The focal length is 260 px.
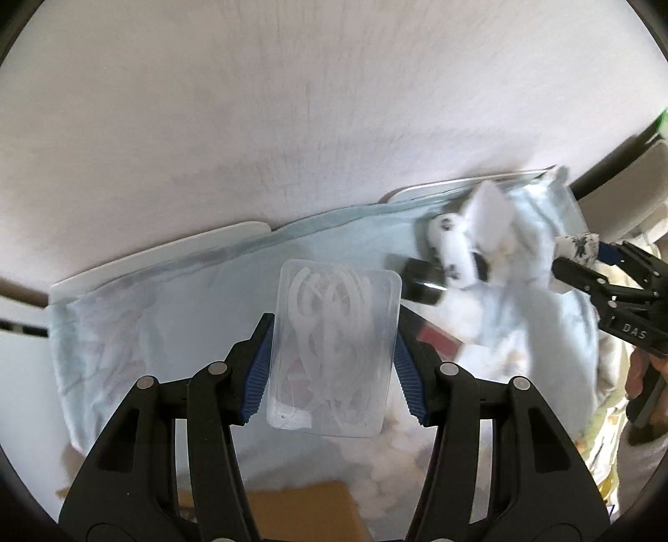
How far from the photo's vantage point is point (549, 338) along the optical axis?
0.743ft

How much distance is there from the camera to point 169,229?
171mm

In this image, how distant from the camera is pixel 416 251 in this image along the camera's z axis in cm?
24.3

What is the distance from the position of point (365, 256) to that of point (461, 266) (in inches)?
3.88

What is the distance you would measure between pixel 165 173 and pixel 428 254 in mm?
234

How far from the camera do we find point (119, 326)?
0.190m

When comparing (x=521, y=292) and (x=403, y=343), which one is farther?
(x=521, y=292)

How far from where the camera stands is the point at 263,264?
227 millimetres

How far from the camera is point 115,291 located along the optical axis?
0.195m

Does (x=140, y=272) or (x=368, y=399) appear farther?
(x=140, y=272)

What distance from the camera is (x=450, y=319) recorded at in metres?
0.239

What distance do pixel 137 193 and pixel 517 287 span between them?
1.201 feet

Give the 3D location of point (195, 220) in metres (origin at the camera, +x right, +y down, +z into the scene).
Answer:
(-0.107, -0.039, 0.174)

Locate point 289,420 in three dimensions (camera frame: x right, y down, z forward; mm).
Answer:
(-21, 73, 109)

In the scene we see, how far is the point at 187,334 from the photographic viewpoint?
205mm

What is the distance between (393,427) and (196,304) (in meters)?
0.226

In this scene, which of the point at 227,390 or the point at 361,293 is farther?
the point at 361,293

